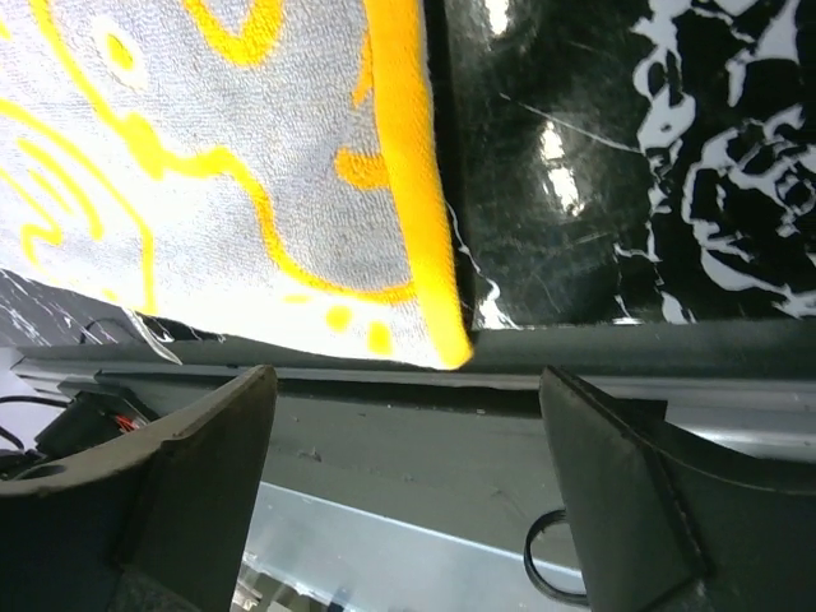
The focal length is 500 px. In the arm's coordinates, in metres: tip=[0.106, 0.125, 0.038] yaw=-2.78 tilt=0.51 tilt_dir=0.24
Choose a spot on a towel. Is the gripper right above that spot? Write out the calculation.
Towel: pixel (219, 162)
Going straight down, the gripper lands at: (447, 317)
Offset right in the picture ~ -0.087 m
Offset up in the picture ~ 0.035 m
Picture right, in the arm's axes = (cos(yaw), sin(yaw)) = (cos(-2.78), sin(-2.78)) = (-0.935, -0.354)
Picture up, in the arm's axes = (-sin(yaw), cos(yaw)) = (0.354, -0.935)
Move = offset right * picture right + offset up * picture up = -0.087 * (-0.935, -0.354) + 0.035 * (0.354, -0.935) = (0.094, -0.002) m
Goal = tip + move = (0.106, 0.125) + (0.094, -0.002) = (0.200, 0.123) m
Length of the move = sqrt(0.094**2 + (-0.002)**2) = 0.094 m
Lined up (within 0.02 m)? 0.094 >= 0.02, so no
